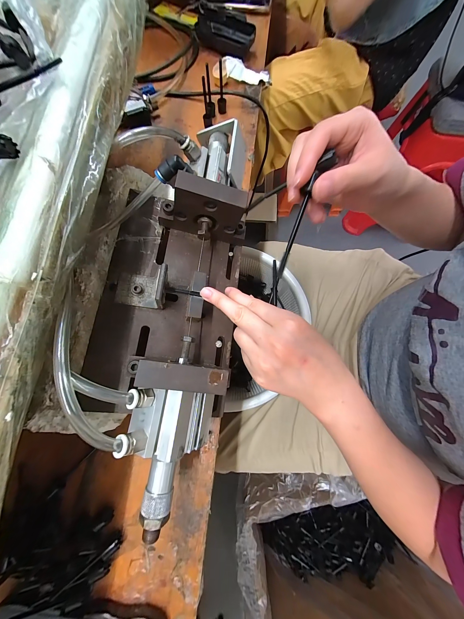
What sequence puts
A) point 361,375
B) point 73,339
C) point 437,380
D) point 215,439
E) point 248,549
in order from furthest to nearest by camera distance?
point 248,549 → point 361,375 → point 215,439 → point 73,339 → point 437,380

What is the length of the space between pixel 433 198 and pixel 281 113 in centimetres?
49.0

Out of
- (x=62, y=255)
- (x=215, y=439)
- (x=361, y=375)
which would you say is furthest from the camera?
(x=361, y=375)

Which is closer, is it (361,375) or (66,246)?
(66,246)

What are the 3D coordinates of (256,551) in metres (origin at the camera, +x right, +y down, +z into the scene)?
(0.051, 0.500, 0.432)

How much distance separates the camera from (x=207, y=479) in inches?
9.23

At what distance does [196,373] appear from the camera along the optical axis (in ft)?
0.542

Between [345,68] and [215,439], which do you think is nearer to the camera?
[215,439]

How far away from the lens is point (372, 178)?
0.168 m

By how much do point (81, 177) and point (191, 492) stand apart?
31.9 centimetres

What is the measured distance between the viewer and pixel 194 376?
0.164m

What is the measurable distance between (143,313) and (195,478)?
0.192 m

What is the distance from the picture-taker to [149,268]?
0.788 ft

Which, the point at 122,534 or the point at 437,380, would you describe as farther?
the point at 122,534

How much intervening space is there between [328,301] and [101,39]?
45.0cm

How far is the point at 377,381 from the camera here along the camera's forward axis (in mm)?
301

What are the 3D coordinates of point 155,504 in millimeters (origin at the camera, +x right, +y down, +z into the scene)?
(-61, 155, 166)

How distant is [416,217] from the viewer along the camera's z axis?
24.9 cm

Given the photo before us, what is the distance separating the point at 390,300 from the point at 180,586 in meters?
0.437

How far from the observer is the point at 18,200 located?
0.447 ft

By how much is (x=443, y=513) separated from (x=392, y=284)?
323mm

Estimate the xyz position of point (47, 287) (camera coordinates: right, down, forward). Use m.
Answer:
(-0.125, -0.015, 0.142)

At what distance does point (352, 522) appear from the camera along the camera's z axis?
588mm
